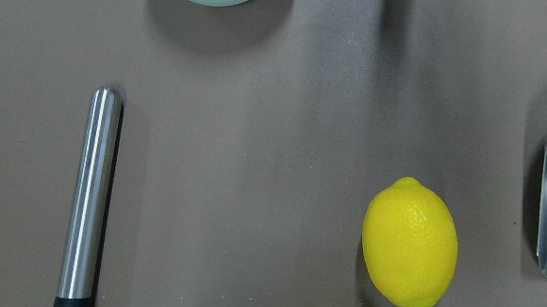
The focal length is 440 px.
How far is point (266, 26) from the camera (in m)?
0.385
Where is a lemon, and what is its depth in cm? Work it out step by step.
Position in the image: (408, 234)
Edge pixels: (370, 204), (449, 283)
Size in pixels = √((449 - 370)² + (283 - 204)²) = 112 px
Real size ≈ 7.3 cm
Distance = focal length · real size / size in pixels = 440 · 7.3 / 112 = 28.7 cm
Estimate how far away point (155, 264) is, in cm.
35.5
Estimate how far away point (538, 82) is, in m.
0.354
